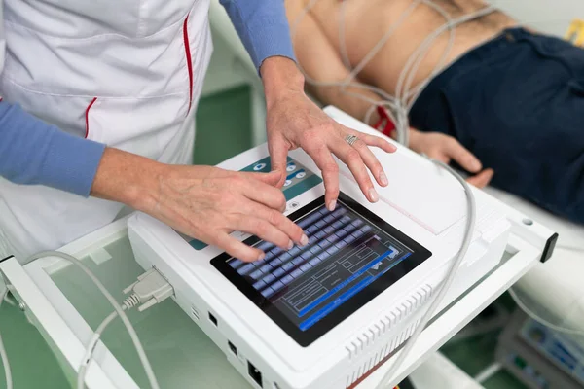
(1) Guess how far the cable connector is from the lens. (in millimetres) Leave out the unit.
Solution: 733
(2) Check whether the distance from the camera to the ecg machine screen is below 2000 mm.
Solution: yes
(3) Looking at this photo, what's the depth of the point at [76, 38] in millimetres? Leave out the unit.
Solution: 755
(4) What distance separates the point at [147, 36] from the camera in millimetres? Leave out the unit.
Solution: 792
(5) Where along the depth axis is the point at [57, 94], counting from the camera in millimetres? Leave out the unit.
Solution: 780
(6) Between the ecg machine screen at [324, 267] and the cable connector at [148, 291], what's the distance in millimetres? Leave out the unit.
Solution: 159
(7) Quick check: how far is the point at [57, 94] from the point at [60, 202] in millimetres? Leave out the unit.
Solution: 130
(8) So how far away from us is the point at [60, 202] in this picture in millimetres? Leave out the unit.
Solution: 857
